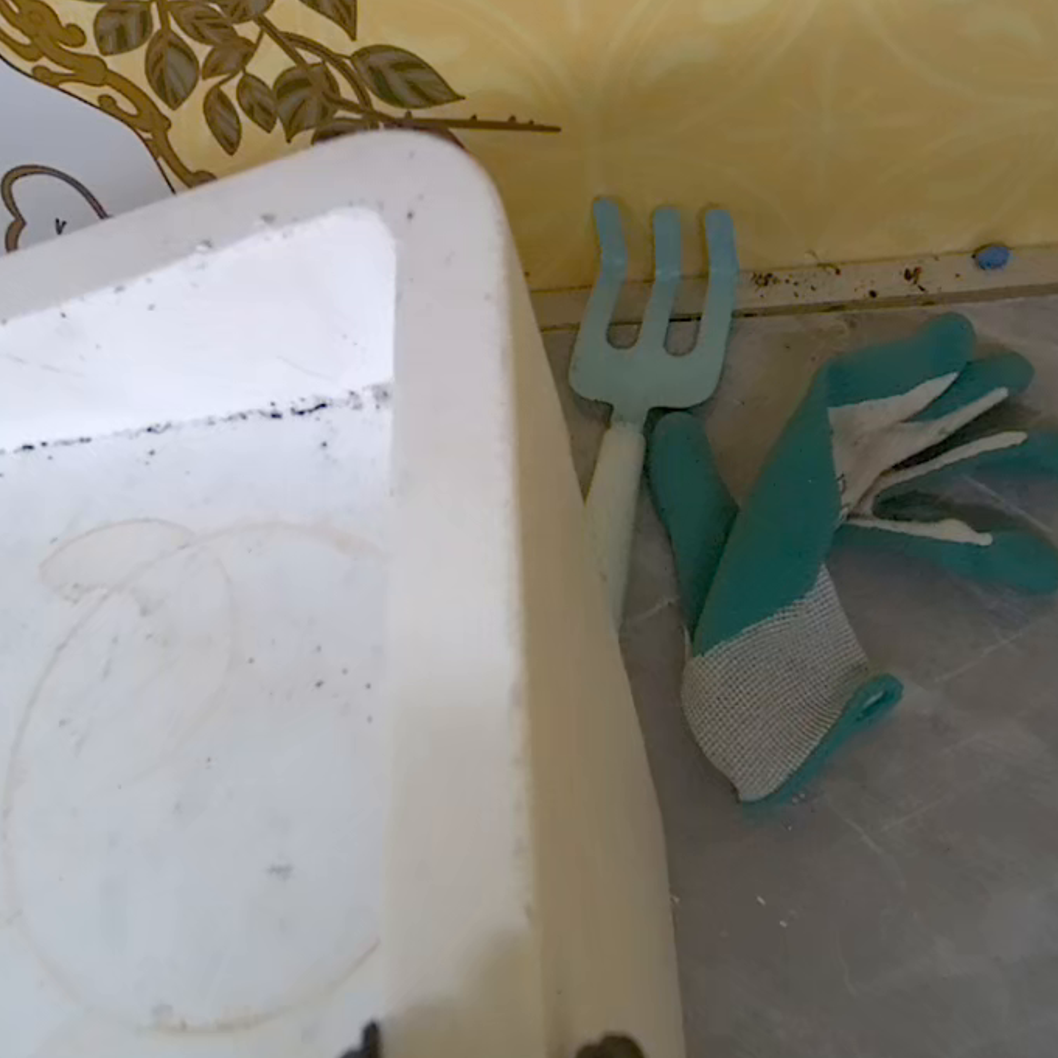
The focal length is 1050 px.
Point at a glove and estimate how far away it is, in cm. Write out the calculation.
Position in the image: (903, 414)
Endpoints: (690, 637), (1030, 375)
Size in pixels = sqrt((1030 - 690)^2 + (637 - 375)^2) = 429 px
True size: about 15.3 cm
Distance = focal length * true size / size in pixels = 1050 * 15.3 / 429 = 37.4 cm
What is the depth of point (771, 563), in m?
0.350
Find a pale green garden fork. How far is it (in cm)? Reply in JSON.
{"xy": [643, 382], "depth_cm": 42.9}
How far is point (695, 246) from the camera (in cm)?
45.6
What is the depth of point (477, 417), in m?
0.131
